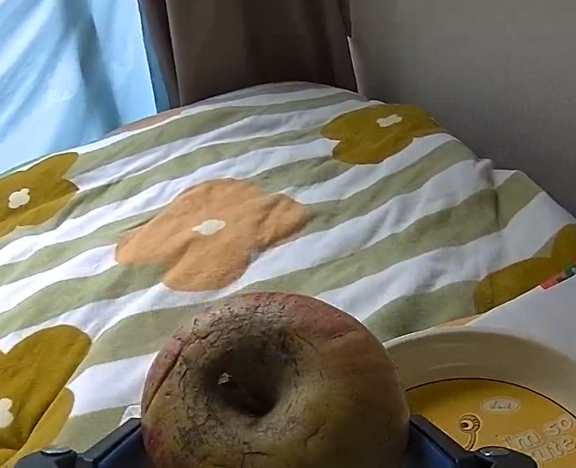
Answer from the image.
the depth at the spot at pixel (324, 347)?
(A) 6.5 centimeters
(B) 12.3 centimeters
B
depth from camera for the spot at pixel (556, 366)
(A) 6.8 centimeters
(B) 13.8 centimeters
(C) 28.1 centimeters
C
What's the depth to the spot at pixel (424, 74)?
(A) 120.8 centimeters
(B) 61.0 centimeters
A
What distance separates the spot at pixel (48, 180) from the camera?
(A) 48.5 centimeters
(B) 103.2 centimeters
B
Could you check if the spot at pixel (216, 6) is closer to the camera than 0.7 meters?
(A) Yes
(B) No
B
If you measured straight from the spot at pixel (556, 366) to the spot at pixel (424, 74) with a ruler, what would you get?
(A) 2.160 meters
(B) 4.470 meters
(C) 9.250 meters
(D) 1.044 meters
D
